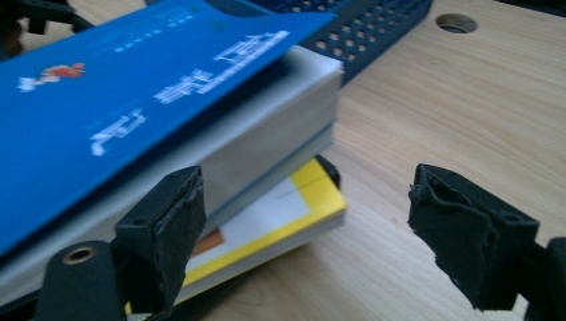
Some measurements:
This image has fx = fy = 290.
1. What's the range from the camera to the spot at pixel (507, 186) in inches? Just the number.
8.8
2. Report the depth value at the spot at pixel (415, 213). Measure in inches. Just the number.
3.5
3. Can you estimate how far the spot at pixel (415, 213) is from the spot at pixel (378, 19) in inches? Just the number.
10.1
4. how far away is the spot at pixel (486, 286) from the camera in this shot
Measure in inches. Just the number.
2.5
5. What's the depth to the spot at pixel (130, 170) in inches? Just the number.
4.6
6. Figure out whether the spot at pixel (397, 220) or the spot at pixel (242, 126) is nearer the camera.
spot at pixel (242, 126)
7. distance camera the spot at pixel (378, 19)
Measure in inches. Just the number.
11.2
